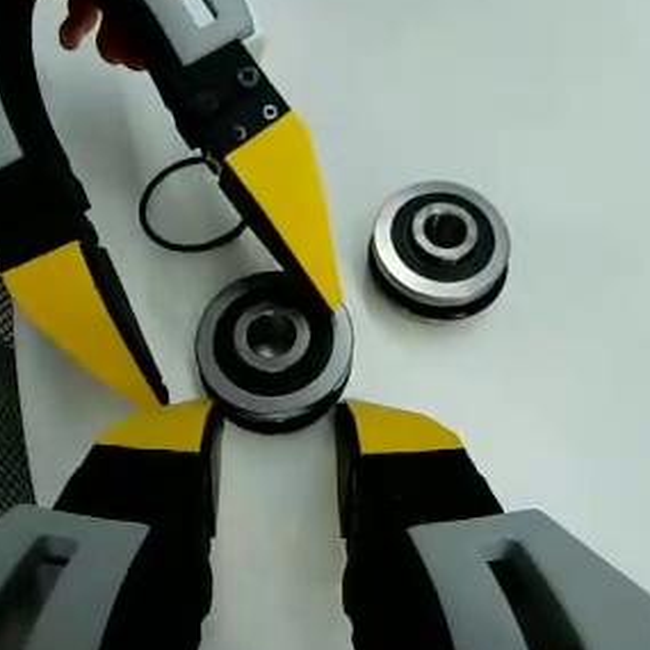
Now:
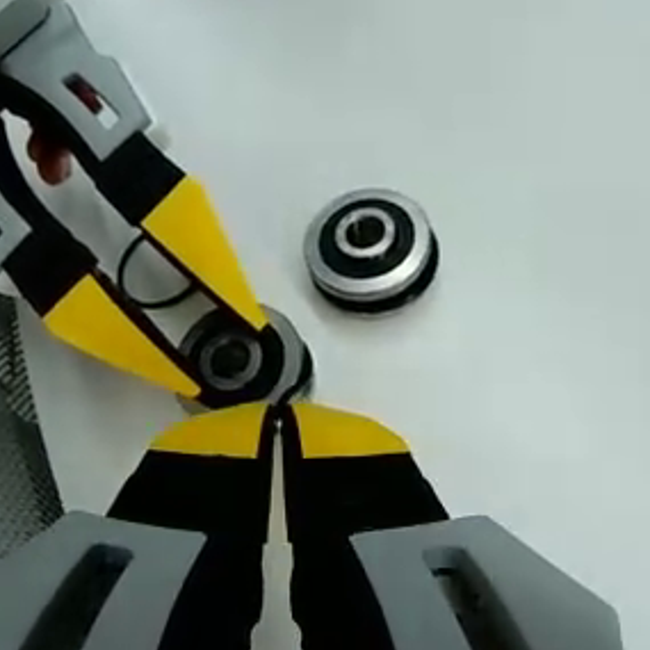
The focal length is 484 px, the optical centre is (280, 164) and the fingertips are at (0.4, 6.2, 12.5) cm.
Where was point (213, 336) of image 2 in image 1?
[254, 303]
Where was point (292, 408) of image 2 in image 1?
[346, 403]
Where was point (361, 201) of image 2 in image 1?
[446, 195]
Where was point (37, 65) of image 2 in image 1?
out of view
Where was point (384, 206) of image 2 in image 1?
[469, 207]
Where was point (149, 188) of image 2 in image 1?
[240, 115]
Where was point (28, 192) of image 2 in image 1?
[35, 99]
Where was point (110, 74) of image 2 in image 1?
out of view
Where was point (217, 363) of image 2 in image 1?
[255, 336]
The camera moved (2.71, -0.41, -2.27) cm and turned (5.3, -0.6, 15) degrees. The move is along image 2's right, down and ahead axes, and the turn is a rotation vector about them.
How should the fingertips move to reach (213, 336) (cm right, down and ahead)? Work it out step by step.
Same point in image 1: (254, 303)
Lens distortion: small
Corrected for the turn = (254, 303) rotated by (-5.3, 0.6, -15) degrees = (302, 354)
Disparity in x = 302 - 213 = 89 px
Pixels from centre = 302 - 280 = 22 px
Depth = (focal length * move right - pixels from centre * move ahead) / disparity = (484 * 2.71 - 22 * (-2.27)) / 89 = (1311.64 - (-49.94)) / 89 = 1361.58 / 89 = 15.3 cm
Right of the camera ~ -2.2 cm
Down from the camera ~ 5.7 cm
From the fingertips = (right, down, depth) - fingertips = (-2.2, 5.7, 15.3) - (0.4, 6.2, 12.5) = (-2.6, -0.5, 2.8) cm
Would closing now pinch that exact spot? no
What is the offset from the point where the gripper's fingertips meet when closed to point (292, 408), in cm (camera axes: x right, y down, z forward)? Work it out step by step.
Same point in image 1: (346, 403)
Lens distortion: too large to triangulate
Depth by eye ~ 10.2 cm
Right of the camera ~ 0.3 cm
Down from the camera ~ 5.6 cm
From the fingertips = (right, down, depth) - fingertips = (0.3, 5.6, 10.2) - (0.4, 6.2, 12.5) = (-0.1, -0.6, -2.3) cm
Would closing now pinch that exact spot? yes
